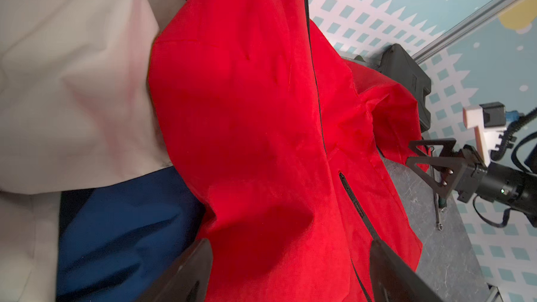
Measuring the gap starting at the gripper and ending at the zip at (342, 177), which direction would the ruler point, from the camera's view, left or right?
right
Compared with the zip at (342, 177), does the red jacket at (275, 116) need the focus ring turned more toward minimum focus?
yes
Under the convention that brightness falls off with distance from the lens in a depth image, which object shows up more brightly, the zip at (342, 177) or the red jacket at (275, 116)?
the red jacket
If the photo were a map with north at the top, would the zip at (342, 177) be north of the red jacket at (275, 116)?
no
